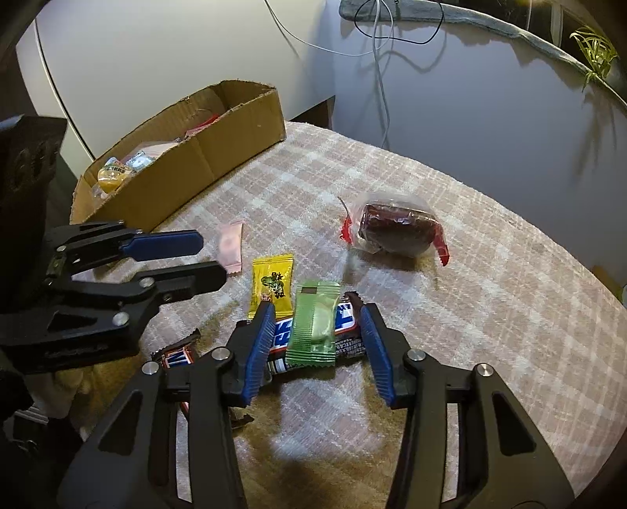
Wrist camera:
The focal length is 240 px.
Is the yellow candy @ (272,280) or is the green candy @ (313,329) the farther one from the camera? the yellow candy
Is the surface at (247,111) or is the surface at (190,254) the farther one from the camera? the surface at (247,111)
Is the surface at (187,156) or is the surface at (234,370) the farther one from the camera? the surface at (187,156)
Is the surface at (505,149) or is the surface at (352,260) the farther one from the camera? the surface at (505,149)
